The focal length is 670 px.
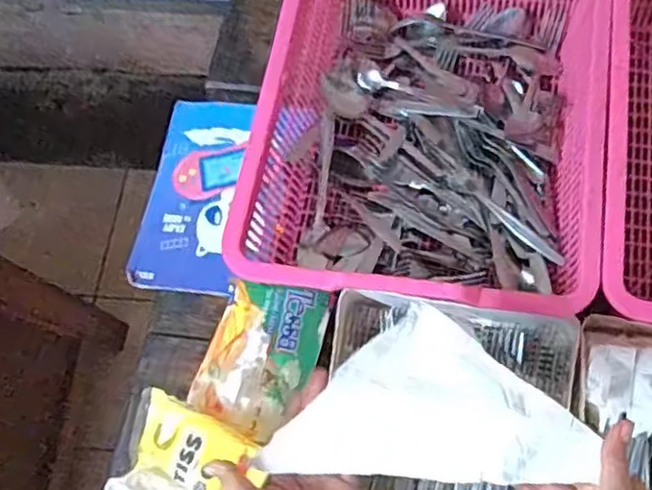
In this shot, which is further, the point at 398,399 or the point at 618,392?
the point at 618,392

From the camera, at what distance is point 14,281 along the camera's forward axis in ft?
3.604

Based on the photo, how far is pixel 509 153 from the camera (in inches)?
25.59

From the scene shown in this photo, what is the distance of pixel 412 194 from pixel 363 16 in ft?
0.729

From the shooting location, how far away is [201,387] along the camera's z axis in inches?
23.74

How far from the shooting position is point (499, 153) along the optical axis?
651 millimetres

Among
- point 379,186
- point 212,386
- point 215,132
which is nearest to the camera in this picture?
point 212,386

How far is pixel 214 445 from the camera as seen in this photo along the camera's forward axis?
0.547 meters

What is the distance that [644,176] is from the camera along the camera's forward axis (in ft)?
2.078

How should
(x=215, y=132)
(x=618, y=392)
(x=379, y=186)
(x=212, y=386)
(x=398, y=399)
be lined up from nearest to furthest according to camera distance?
1. (x=398, y=399)
2. (x=618, y=392)
3. (x=212, y=386)
4. (x=379, y=186)
5. (x=215, y=132)

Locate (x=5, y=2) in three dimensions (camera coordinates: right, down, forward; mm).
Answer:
(-692, -535, 1613)

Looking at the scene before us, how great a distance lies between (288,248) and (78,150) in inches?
49.26

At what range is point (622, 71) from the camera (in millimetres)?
569

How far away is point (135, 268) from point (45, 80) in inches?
47.11

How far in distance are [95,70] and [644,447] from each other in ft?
4.982

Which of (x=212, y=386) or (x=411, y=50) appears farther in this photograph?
(x=411, y=50)

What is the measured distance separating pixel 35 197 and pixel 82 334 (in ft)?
1.655

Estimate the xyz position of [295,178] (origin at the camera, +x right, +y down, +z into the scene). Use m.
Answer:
(-0.027, -0.066, 0.685)

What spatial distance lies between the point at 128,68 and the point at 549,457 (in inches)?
59.27

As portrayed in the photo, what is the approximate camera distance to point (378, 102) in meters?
0.699

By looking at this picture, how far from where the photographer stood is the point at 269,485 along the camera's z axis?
17.50 inches

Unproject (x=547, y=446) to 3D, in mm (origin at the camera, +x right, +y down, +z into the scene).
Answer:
(132, 120, 382)

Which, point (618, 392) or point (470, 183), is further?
point (470, 183)
